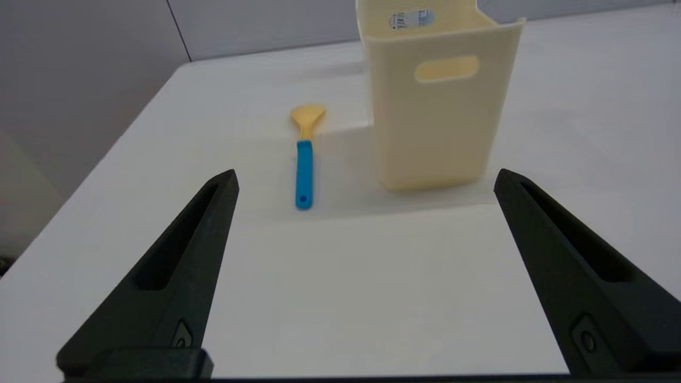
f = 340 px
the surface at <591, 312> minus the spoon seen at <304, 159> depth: -244 mm
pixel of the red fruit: not found
